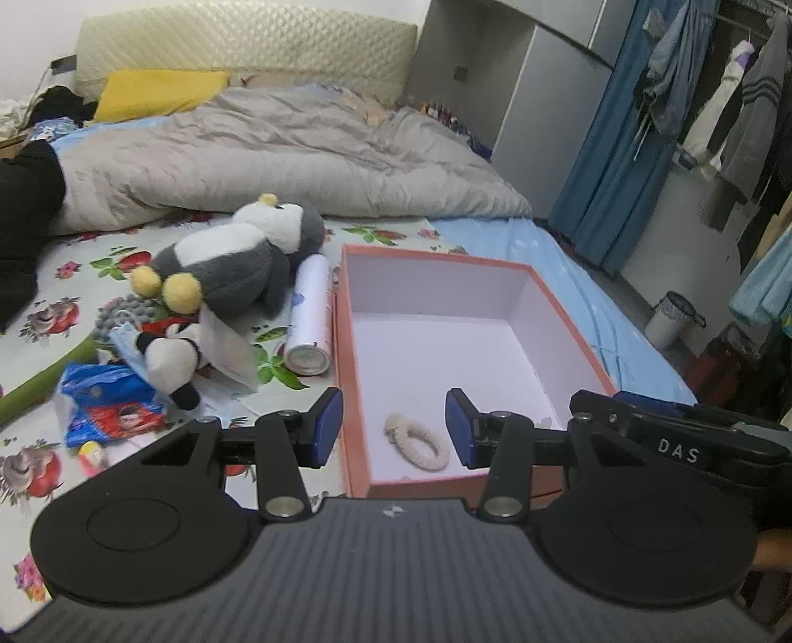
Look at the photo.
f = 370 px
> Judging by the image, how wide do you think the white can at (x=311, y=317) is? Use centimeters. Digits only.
5.5
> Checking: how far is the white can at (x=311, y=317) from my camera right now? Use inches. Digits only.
18.5
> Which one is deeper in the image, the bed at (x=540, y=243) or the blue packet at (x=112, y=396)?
bed
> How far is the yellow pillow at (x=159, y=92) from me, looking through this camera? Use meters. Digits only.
1.192
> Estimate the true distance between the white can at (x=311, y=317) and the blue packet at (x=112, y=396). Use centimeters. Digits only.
27.6
